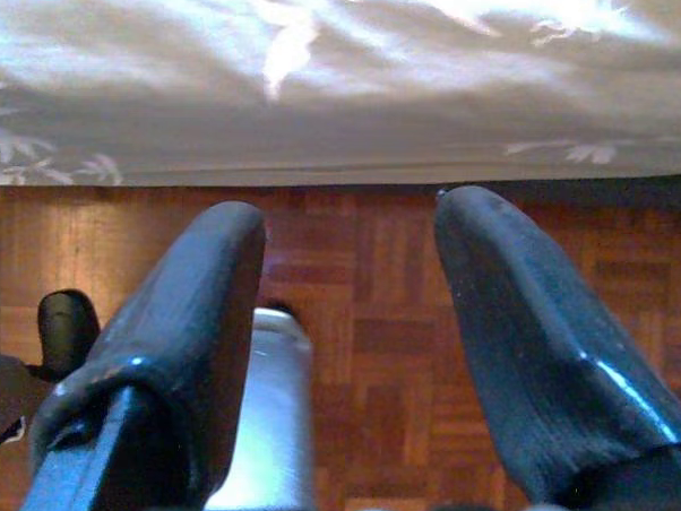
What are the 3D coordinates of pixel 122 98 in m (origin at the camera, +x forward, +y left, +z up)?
(0.304, 0.146, 0.105)

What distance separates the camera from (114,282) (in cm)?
68.2

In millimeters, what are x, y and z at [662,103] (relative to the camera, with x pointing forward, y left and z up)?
(315, -226, 107)

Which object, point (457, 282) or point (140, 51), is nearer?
point (457, 282)

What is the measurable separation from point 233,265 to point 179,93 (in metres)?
0.268

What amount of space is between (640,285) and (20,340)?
40.66 inches

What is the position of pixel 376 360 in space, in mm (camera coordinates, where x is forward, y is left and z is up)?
(730, -56, -167)

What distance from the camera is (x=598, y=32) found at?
0.278m

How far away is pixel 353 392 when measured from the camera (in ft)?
2.407

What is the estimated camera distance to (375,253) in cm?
70.9

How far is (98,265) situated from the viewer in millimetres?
679

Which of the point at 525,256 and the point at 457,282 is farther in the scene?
the point at 457,282

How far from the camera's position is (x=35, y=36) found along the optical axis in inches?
10.51

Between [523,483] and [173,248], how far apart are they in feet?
0.210

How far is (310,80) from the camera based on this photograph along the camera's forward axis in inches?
11.46

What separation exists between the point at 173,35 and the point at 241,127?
0.078 meters

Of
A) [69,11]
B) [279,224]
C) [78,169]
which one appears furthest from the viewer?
[279,224]

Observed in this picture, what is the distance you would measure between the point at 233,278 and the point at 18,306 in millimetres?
762

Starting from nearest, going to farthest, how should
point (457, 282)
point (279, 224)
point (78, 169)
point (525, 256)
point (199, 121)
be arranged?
point (525, 256), point (457, 282), point (199, 121), point (78, 169), point (279, 224)

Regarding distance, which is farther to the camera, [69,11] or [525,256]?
[69,11]

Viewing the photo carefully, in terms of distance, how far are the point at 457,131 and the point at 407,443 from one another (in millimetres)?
570

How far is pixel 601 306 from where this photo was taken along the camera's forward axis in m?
0.061

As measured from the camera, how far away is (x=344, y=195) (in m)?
0.697
